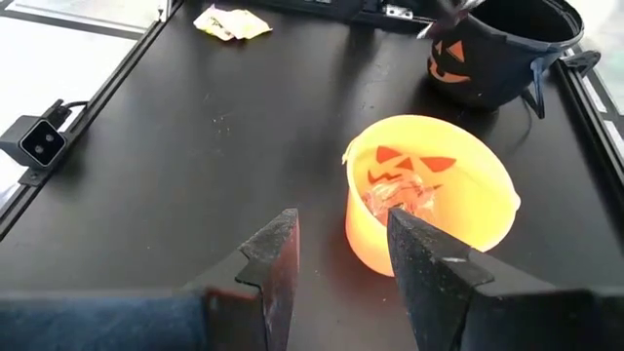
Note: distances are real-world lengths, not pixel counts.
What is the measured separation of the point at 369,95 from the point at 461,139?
21.2cm

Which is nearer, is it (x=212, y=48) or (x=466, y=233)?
(x=466, y=233)

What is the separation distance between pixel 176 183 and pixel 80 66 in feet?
5.685

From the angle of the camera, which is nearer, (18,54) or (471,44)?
(471,44)

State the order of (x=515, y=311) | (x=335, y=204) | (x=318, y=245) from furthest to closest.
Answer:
1. (x=335, y=204)
2. (x=318, y=245)
3. (x=515, y=311)

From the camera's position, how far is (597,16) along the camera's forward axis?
244.7 centimetres

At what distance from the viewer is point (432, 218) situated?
33.7cm

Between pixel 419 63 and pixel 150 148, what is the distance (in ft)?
1.469

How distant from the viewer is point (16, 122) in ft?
1.119

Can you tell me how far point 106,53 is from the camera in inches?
67.52

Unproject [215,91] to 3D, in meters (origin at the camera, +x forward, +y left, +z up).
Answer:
(0.469, 0.142, 0.123)

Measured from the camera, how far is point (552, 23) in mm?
446

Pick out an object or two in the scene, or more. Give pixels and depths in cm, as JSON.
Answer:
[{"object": "orange cup", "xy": [429, 195], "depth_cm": 34.8}]

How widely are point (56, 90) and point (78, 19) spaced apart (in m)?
0.606

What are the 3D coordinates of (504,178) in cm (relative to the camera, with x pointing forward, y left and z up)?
(27.9, -17.1, -0.4)

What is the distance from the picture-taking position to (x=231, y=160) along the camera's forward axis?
402 mm

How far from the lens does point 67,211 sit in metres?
0.346

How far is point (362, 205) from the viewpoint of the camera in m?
0.264
